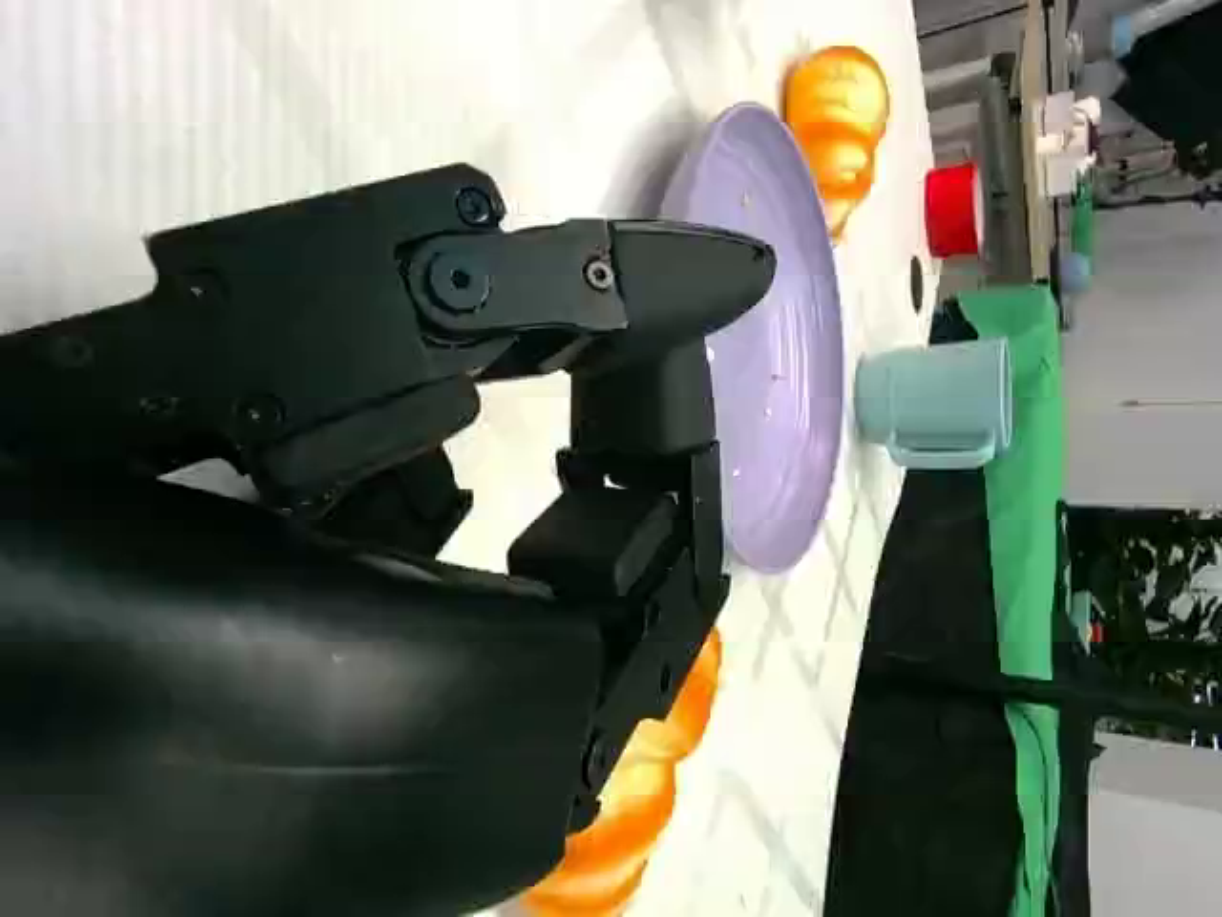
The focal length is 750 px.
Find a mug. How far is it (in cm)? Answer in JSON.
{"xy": [936, 402], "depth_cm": 50.2}
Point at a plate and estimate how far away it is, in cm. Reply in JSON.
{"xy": [745, 176], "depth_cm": 32.7}
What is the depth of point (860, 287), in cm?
55.4
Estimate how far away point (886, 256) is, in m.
0.63
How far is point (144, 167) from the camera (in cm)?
12.8
